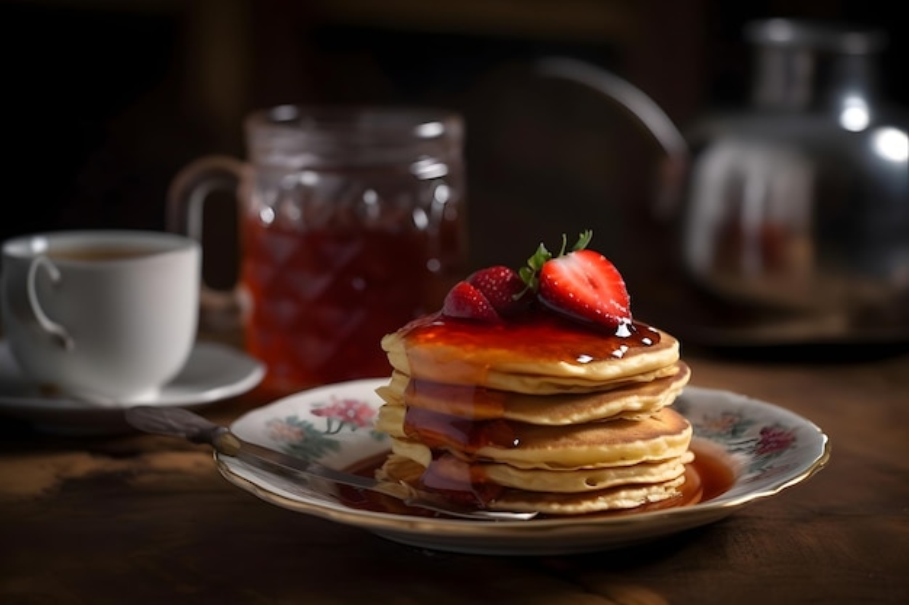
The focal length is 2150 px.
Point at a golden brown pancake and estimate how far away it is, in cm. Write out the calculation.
Pixel: (536, 412)
Opposite edges: (379, 395), (690, 427)
Apparent span = √((690 - 379)² + (427 - 395)²) = 313 px
Actual span ≈ 10.5 cm
Distance = focal length × actual span / apparent span = 2150 × 10.5 / 313 = 72.1 cm
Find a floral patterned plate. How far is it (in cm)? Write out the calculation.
Pixel: (355, 440)
Opposite edges: (219, 470), (816, 470)
Apparent span = 816 - 219 = 597 px
Actual span ≈ 21.2 cm
Distance = focal length × actual span / apparent span = 2150 × 21.2 / 597 = 76.3 cm
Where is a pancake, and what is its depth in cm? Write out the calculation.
Pixel: (540, 405)
Opposite edges: (384, 399), (674, 399)
Apparent span = 674 - 384 = 290 px
Actual span ≈ 9.7 cm
Distance = focal length × actual span / apparent span = 2150 × 9.7 / 290 = 71.9 cm
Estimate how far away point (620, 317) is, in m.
0.747
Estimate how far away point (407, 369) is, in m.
0.738
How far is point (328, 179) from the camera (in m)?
0.953
